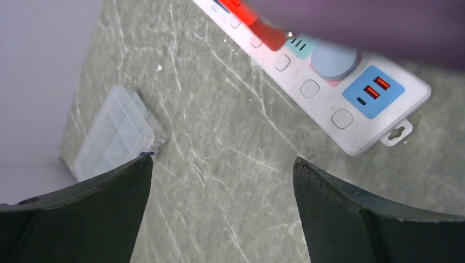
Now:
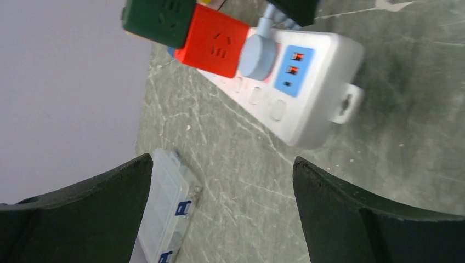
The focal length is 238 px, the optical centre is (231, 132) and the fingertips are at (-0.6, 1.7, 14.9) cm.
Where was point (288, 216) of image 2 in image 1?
[267, 187]
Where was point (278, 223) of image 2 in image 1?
[254, 192]
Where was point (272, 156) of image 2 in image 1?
[262, 124]
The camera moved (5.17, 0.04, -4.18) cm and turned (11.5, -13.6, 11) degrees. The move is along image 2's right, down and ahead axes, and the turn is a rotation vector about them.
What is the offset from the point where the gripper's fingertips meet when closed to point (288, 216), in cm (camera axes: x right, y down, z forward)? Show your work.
Same point in image 1: (267, 187)
Lens distortion: small
Without the rotation = (267, 187) rotated by (-11.5, 13.6, -11) degrees = (350, 232)
Parallax in x = 350 - 288 = 62 px
Pixels from centre = 350 - 231 = 119 px
Depth = (focal length · move right - pixels from centre · move ahead) / parallax = (238 · 5.17 - 119 · (-4.18)) / 62 = (1230.46 - (-497.42)) / 62 = 1727.88 / 62 = 27.9 cm
Right of the camera = (x - centre x) · depth / focal length = (288 - 231) · 27.9 / 238 = 6.7 cm
Down from the camera = (y - centre y) · depth / focal length = (216 - 132) · 27.9 / 238 = 9.8 cm
From the fingertips = (right, down, depth) - fingertips = (6.7, 9.8, 27.9) - (-0.6, 1.7, 14.9) = (7.3, 8.1, 13.0) cm
Between the fingers? no
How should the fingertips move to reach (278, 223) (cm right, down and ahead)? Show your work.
Same point in image 1: (254, 192)
Lens distortion: small
Without the rotation = (254, 192) rotated by (-11.5, 13.6, -11) degrees = (335, 239)
Parallax in x = 335 - 278 = 57 px
Pixels from centre = 335 - 231 = 104 px
Depth = (focal length · move right - pixels from centre · move ahead) / parallax = (238 · 5.17 - 104 · (-4.18)) / 57 = (1230.46 - (-434.72)) / 57 = 1665.18 / 57 = 29.2 cm
Right of the camera = (x - centre x) · depth / focal length = (278 - 231) · 29.2 / 238 = 5.8 cm
Down from the camera = (y - centre y) · depth / focal length = (223 - 132) · 29.2 / 238 = 11.2 cm
From the fingertips = (right, down, depth) - fingertips = (5.8, 11.2, 29.2) - (-0.6, 1.7, 14.9) = (6.4, 9.5, 14.3) cm
Between the fingers? no
